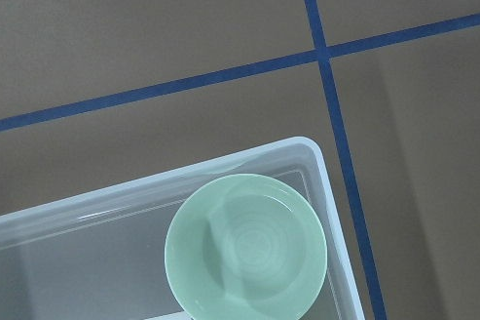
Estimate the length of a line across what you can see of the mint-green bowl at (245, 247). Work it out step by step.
Actual size ≈ 12.1 cm
Edges: (165, 256), (326, 256)
Apparent size = 326 − 165 = 161 px
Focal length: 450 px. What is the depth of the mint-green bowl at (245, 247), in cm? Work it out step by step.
Distance from the camera = focal length × actual size / apparent size = 450 × 12.1 / 161 = 33.8 cm
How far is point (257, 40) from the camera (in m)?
0.381
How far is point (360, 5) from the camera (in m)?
0.381
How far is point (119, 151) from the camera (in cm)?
37.9
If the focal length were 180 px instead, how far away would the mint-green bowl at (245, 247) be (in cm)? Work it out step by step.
Distance from the camera = focal length × actual size / apparent size = 180 × 12.1 / 161 = 13.5 cm
